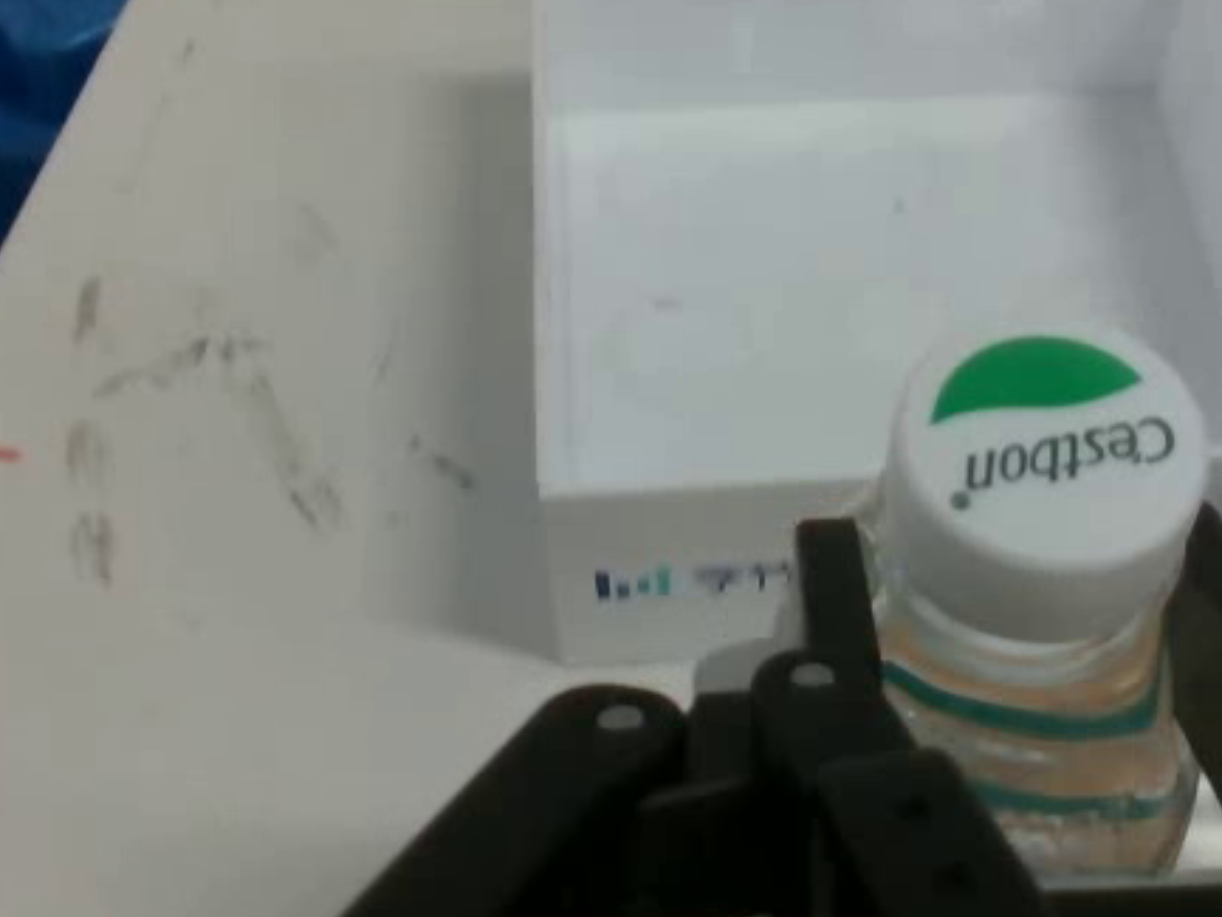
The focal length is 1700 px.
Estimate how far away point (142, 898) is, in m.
0.399
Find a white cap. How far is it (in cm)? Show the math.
Position in the image: (1045, 469)
Endpoints: (889, 458), (1199, 506)
Span in the image = √((1199 - 889)² + (506 - 458)²) = 314 px
Real span ≈ 3.0 cm
Distance from the camera = focal length × real span / span in the image = 1700 × 3.0 / 314 = 16.2 cm
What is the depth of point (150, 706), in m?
0.427
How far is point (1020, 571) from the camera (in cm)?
16.4
